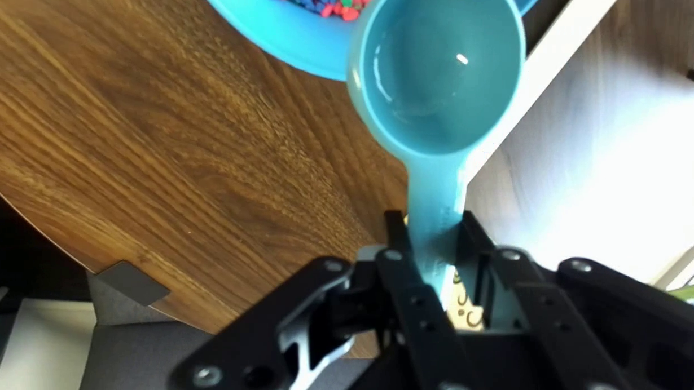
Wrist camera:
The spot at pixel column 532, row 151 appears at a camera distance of 34 cm.
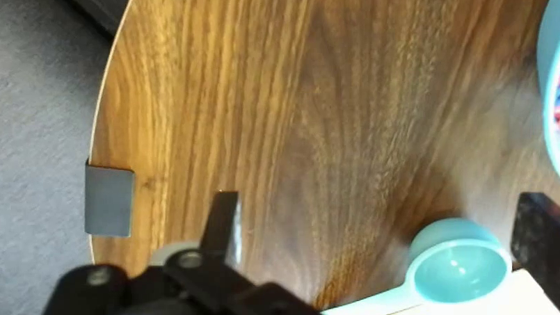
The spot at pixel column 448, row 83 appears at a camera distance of 29 cm.
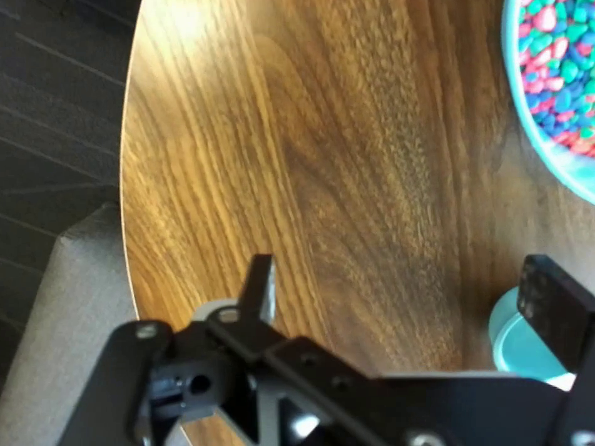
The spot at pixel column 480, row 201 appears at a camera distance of 26 cm.
